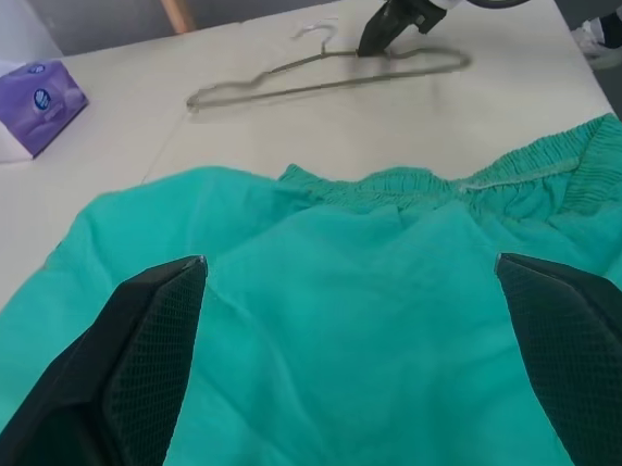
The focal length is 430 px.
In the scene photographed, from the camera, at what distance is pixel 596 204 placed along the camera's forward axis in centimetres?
20.7

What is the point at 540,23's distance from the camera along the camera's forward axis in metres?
0.380

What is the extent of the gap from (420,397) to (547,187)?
141mm

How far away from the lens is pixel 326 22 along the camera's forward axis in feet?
1.672

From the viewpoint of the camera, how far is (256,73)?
1.530 ft

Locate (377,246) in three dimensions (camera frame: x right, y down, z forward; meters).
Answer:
(0.033, 0.006, 0.213)

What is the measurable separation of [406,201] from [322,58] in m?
0.262

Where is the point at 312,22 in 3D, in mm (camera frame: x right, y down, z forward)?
(2, -259, 521)

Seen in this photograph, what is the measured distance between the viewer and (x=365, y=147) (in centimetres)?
32.8

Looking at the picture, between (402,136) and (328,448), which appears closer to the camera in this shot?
(328,448)

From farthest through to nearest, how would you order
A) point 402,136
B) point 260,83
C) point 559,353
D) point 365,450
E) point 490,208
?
point 260,83 > point 402,136 > point 490,208 > point 365,450 > point 559,353

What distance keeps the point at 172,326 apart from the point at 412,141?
0.271m

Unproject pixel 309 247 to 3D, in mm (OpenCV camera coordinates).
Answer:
(-1, 7, 218)

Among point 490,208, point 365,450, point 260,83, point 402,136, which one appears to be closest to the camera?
point 365,450

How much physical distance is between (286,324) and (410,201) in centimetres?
10.2

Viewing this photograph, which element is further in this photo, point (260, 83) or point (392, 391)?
point (260, 83)

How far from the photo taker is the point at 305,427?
0.598 ft

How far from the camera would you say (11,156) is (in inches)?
18.58

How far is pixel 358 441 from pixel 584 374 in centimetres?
12.3

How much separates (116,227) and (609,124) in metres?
0.291

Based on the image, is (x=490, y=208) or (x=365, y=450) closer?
(x=365, y=450)

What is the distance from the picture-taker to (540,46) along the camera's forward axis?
0.358 meters

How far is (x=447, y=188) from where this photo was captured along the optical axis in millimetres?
259
